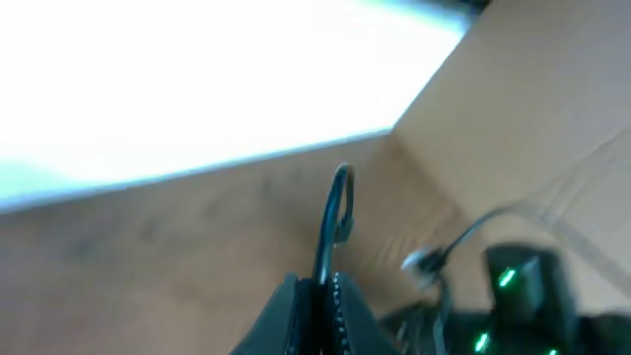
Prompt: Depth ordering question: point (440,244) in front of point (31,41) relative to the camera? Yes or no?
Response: No.

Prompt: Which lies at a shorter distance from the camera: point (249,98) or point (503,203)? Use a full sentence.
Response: Of point (249,98) and point (503,203), the lower depth value goes to point (249,98).

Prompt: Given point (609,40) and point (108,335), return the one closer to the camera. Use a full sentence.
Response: In this photo, of point (609,40) and point (108,335), the one closer to the camera is point (108,335).

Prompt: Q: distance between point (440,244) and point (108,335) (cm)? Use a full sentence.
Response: A straight line from point (440,244) to point (108,335) would be 71.1 centimetres long.

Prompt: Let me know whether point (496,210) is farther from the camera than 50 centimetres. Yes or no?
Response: Yes.

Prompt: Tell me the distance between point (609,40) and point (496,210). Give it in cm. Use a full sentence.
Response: The vector from point (609,40) to point (496,210) has a length of 45.5 centimetres.

